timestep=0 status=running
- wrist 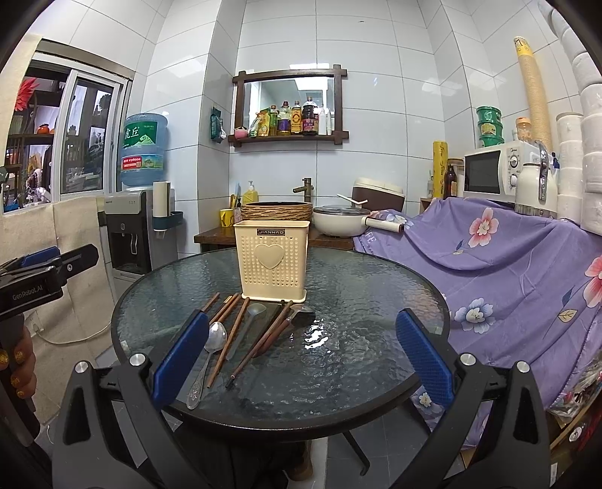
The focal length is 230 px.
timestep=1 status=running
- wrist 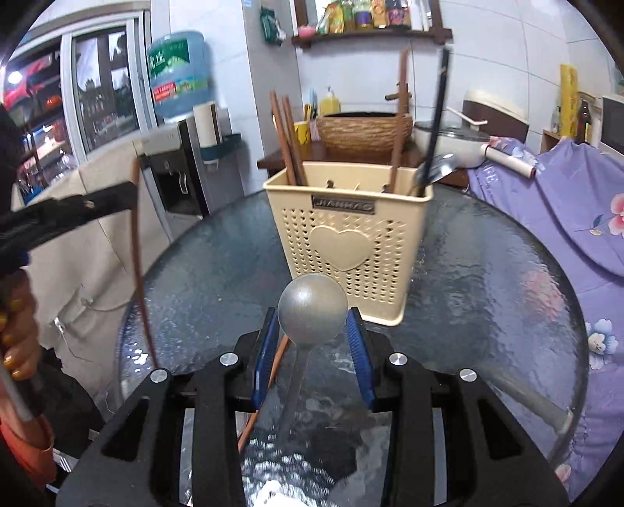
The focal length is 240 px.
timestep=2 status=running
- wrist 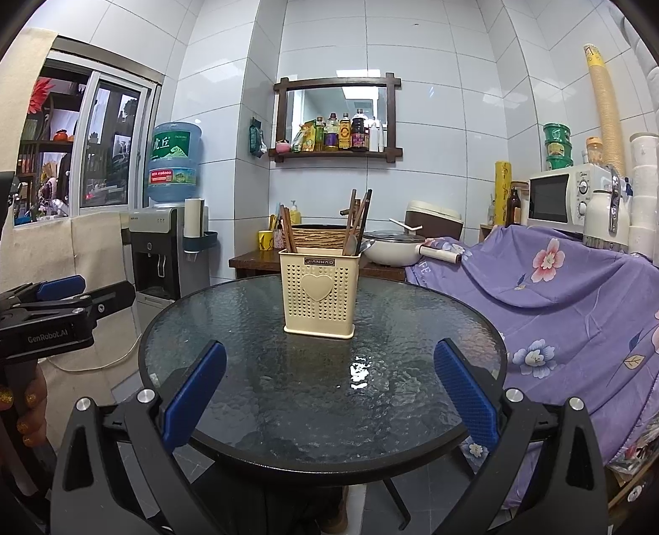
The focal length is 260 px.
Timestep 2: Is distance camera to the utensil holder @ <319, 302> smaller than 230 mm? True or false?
False

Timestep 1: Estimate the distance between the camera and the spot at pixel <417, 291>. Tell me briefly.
Estimated at 289 mm.

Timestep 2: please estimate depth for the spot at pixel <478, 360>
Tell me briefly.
About 378 mm.

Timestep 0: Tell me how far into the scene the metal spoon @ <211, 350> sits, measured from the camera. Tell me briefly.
Roughly 291 mm.

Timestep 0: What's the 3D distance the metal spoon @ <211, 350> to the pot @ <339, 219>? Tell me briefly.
The distance is about 826 mm.

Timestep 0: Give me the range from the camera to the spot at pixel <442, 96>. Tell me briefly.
Around 1150 mm.

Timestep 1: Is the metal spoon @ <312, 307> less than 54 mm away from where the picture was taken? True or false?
False

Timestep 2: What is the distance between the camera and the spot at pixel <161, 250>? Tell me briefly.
969 mm, roughly.

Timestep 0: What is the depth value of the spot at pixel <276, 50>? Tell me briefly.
Roughly 1237 mm from the viewpoint.

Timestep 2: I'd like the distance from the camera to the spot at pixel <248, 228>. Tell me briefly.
1321 mm or so.

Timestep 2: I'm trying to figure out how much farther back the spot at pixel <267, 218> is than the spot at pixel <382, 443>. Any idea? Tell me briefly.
The spot at pixel <267, 218> is farther by 1317 mm.

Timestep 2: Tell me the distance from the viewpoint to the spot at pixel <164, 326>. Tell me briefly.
Depth: 458 mm.

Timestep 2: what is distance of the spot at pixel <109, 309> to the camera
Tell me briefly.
Close to 120 mm.

